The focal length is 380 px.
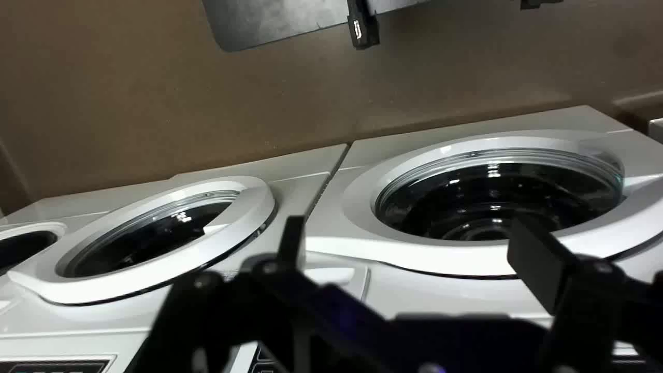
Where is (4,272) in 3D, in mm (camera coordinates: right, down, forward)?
(-778, 199, 900)

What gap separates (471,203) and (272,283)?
73.6 centimetres

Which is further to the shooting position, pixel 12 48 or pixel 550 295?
pixel 12 48

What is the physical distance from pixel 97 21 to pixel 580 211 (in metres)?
1.476

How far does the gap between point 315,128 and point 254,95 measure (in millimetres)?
229

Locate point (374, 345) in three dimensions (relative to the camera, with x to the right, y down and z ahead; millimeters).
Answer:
(8, 32, 77)

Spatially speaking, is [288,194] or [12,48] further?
[12,48]

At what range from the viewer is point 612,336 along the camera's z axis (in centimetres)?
8.2

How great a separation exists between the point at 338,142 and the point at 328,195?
526mm

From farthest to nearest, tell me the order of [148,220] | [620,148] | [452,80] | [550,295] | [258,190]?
[452,80] > [148,220] > [258,190] > [620,148] > [550,295]

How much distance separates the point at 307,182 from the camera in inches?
36.13

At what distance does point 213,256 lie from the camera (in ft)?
2.119

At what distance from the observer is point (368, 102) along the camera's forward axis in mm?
1189

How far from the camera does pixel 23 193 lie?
163.6 centimetres

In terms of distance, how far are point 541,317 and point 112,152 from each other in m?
1.532

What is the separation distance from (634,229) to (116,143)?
5.115 feet

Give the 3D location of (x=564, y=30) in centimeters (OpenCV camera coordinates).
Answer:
(61.1, -41.5, 100.5)

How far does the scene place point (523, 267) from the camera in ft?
0.484

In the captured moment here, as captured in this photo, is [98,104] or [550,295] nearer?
[550,295]

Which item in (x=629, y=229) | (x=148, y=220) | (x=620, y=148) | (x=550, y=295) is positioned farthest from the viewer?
(x=148, y=220)

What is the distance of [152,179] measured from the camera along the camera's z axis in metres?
1.474

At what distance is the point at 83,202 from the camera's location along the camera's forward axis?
1328 millimetres

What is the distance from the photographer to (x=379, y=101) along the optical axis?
1180mm
